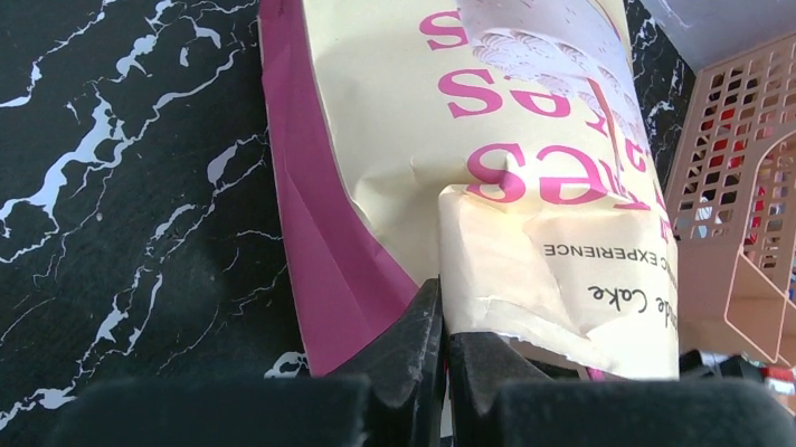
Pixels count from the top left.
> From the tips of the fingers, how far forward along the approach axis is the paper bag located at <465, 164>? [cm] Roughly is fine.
The forward distance from the fingertips along the tool axis to the paper bag located at <465, 164> is 2 cm.
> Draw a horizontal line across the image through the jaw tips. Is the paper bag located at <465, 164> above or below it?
In the image, the paper bag located at <465, 164> is above the jaw tips.
